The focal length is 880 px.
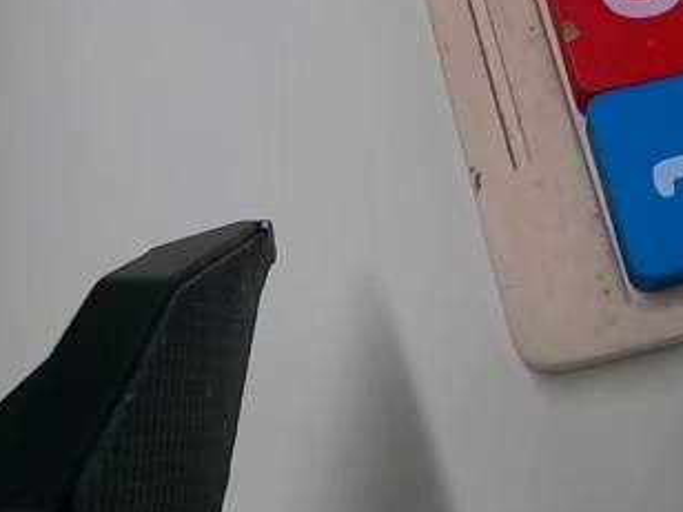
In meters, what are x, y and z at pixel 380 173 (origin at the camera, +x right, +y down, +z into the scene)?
(0.006, -0.013, 0.141)

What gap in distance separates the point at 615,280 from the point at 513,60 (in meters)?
0.04

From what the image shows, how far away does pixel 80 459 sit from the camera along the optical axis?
0.06 meters

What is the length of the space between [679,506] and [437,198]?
0.06m

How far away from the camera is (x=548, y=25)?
13.4cm

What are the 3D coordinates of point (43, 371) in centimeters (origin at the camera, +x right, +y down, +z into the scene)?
(-2.2, 0.9, 7.2)

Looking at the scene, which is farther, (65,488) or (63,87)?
(63,87)

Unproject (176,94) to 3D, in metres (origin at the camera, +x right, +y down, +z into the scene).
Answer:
(-0.029, -0.029, 0.157)

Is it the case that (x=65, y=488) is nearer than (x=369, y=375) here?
Yes

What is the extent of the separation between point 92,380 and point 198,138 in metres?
0.09

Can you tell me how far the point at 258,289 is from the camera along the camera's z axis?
100 mm

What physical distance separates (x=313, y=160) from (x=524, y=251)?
0.129 ft

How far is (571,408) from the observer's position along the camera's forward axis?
0.12 metres

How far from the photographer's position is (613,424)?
12.1cm

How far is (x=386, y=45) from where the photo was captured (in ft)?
0.48

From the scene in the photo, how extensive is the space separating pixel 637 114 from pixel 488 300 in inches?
1.38

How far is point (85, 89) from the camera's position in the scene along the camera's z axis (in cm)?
16.2

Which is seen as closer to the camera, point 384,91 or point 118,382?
point 118,382

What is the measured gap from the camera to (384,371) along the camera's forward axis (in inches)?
5.16

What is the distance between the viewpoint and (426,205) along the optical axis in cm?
13.7

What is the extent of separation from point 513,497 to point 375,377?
0.03 m
